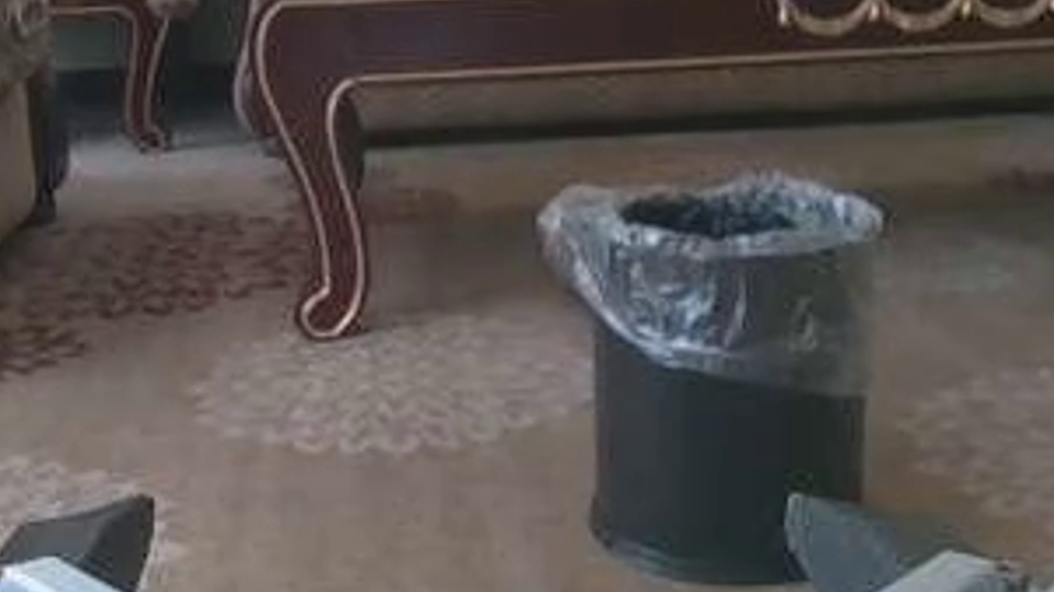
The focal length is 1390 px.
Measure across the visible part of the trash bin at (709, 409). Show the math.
Real span ≈ 33.4 cm
Edges: (709, 187), (709, 579)
Apparent span = 579 - 187 = 392 px
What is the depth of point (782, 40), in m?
1.611
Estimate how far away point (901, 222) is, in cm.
207.2
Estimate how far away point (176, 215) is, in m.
2.367
